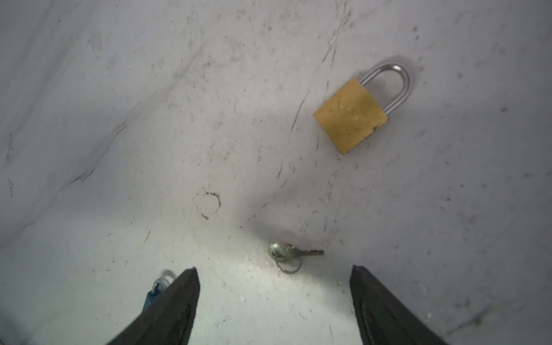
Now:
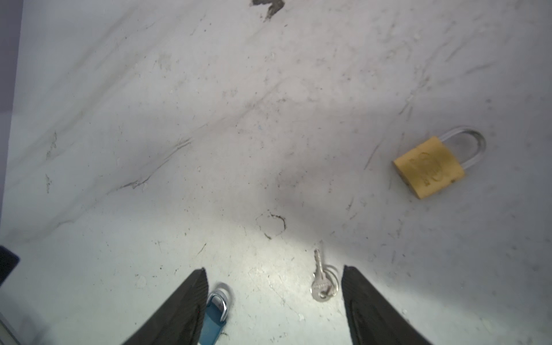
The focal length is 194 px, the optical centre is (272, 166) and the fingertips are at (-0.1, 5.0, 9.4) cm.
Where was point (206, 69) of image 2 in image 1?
[134, 41]
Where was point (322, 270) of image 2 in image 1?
[257, 246]
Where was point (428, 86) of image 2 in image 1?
[351, 22]
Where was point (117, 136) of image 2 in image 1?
[63, 129]
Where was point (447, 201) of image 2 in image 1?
[376, 154]
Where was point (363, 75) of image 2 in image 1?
[283, 21]
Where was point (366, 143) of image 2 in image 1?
[291, 100]
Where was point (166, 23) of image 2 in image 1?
out of view
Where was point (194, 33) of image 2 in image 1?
[119, 3]
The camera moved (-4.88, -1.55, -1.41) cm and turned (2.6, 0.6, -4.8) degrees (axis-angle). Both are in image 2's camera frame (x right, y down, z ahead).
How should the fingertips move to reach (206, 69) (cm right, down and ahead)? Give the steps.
Same point in image 1: (134, 41)
Lens distortion: small
Without the rotation = (134, 41) rotated by (-2.6, -0.6, 4.8) degrees = (145, 41)
Shift in x = 145 - 206 = -61 px
Pixels from centre = 145 - 272 = -127 px
Depth = (focal length · move right - pixels from centre · move ahead) / shift = (194 · (-4.88) - (-127) · (-1.41)) / (-61) = (-946.72 - 179.07) / (-61) = -1125.79 / (-61) = 18.5 cm
Right of the camera ≈ -6.3 cm
Down from the camera ≈ -8.7 cm
Offset = (right, down, depth) - fingertips = (-6.3, -8.7, 18.5) - (-0.1, 5.0, 9.4) = (-6.2, -13.7, 9.1) cm
Is that point where the fingertips would close? no
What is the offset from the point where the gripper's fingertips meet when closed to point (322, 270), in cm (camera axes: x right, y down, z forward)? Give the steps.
Same point in image 1: (257, 246)
Lens distortion: small
Without the rotation = (257, 246) rotated by (-2.6, -0.6, 4.8) degrees = (247, 255)
Shift in x = 247 - 322 = -75 px
Pixels from centre = 247 - 272 = -25 px
Depth = (focal length · move right - pixels from centre · move ahead) / shift = (194 · (-4.88) - (-25) · (-1.41)) / (-75) = (-946.72 - 35.25) / (-75) = -981.97 / (-75) = 13.1 cm
Right of the camera ≈ 3.4 cm
Down from the camera ≈ 6.5 cm
Offset = (right, down, depth) - fingertips = (3.4, 6.5, 13.1) - (-0.1, 5.0, 9.4) = (3.5, 1.5, 3.7) cm
Is that point where the fingertips would close? no
